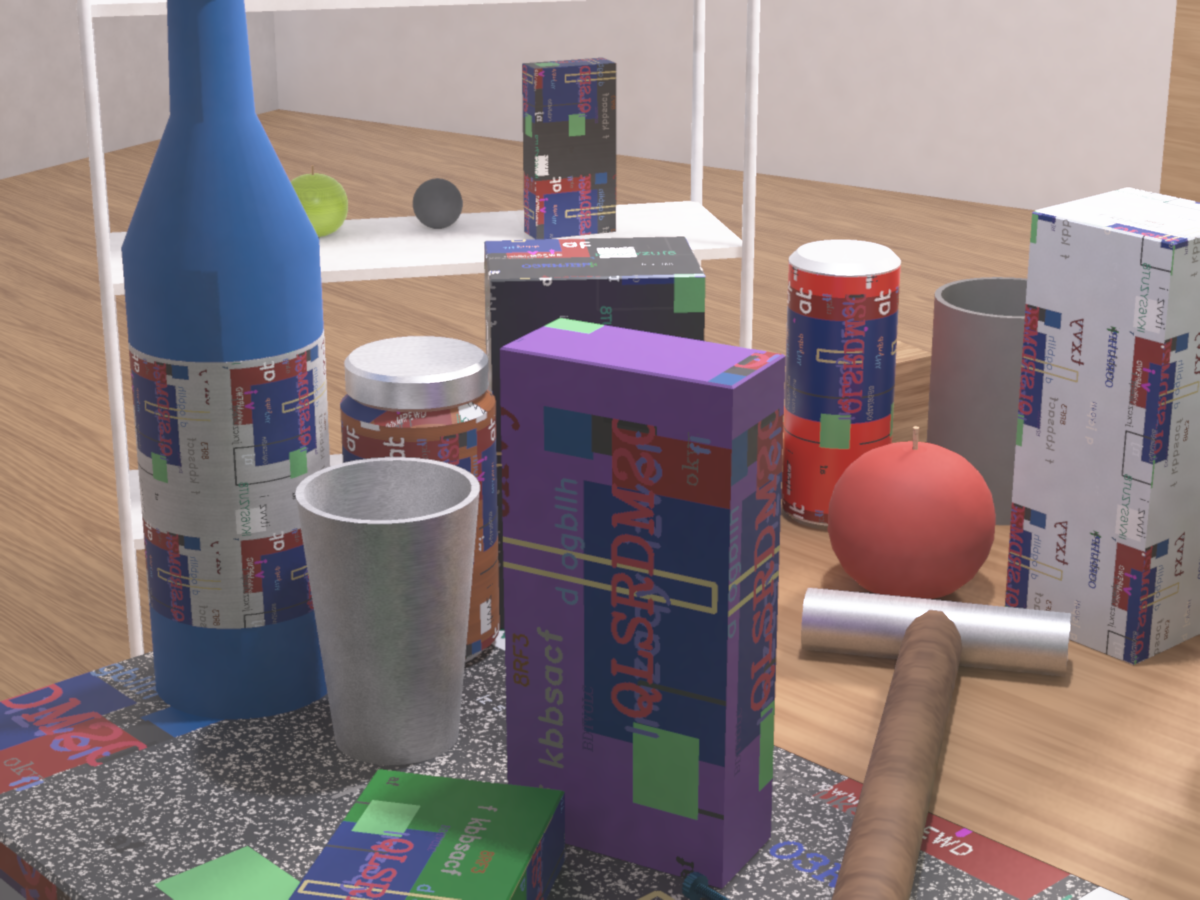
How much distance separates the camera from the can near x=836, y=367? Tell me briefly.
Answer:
Roughly 101.9 cm from the viewpoint.
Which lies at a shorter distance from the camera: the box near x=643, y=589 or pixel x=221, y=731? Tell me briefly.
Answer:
the box near x=643, y=589
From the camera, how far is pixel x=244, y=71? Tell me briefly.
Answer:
80.8 cm or so.
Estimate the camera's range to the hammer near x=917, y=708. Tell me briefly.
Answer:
Around 81.7 cm.
